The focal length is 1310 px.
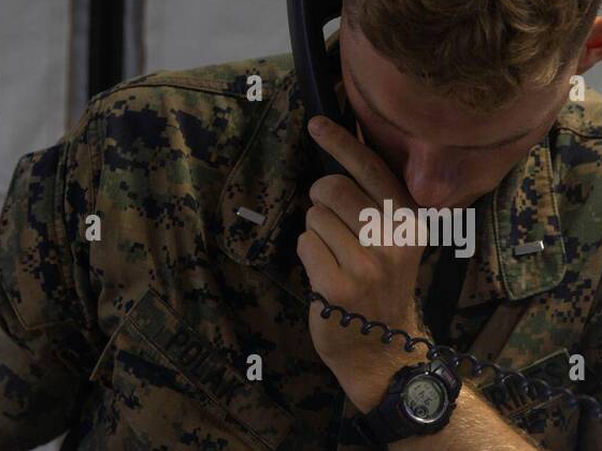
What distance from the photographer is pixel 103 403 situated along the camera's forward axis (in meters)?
1.45

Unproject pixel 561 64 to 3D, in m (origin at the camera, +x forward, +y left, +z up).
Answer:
(1.18, -0.24, 0.15)

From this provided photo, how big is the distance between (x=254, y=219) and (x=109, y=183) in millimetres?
157

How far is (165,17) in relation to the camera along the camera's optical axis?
230cm

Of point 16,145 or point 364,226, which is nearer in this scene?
point 364,226

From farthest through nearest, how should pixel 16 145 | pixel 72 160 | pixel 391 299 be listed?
pixel 16 145, pixel 72 160, pixel 391 299

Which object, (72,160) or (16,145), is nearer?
(72,160)

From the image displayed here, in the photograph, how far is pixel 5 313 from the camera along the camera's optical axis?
141cm

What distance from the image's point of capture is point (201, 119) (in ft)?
4.79

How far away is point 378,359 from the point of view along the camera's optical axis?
1207mm

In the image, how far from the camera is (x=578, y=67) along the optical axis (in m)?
1.25

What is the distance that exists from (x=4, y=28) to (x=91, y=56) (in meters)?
0.15

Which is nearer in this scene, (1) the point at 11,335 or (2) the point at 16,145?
(1) the point at 11,335

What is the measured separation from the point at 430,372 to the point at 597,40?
1.22 feet

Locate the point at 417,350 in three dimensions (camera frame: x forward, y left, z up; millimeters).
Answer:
(1214, -109, -117)

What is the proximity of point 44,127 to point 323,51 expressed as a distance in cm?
111

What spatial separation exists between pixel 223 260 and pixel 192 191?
0.27 ft

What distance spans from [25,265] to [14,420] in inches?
6.6

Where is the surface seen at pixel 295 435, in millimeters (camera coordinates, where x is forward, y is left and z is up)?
(1403, 6, -225)

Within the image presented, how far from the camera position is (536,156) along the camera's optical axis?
1.46 metres

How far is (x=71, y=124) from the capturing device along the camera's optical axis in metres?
2.36

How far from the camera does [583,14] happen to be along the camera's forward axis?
1174 mm

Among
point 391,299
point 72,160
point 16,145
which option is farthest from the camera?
point 16,145
